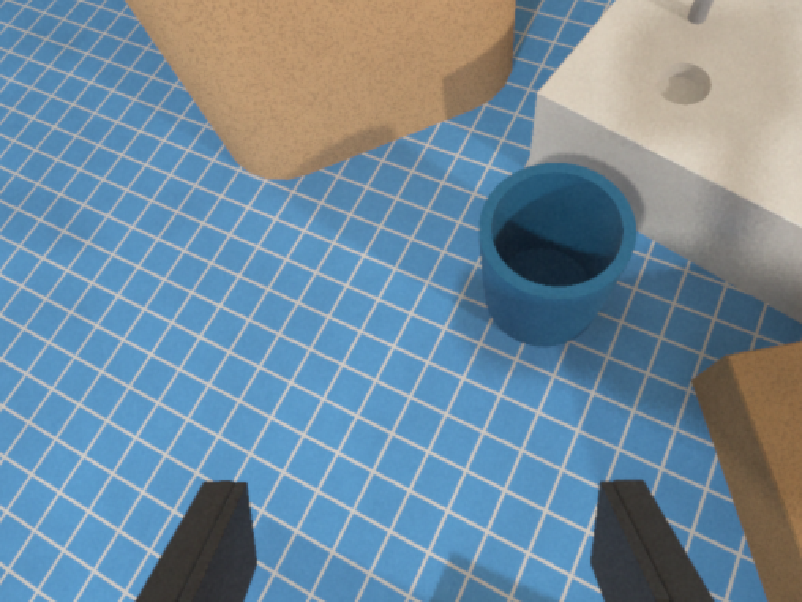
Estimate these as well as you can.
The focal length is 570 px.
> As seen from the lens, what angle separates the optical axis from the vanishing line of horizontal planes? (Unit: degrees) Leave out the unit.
67
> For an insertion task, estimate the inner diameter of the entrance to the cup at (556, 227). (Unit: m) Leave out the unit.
0.05
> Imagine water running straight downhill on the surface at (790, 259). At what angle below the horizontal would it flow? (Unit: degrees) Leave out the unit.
90
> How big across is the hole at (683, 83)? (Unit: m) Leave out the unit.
0.02
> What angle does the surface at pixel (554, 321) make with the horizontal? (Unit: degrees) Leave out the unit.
88
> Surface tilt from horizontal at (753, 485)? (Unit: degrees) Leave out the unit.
90
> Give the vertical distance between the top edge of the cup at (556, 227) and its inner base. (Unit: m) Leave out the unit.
0.06
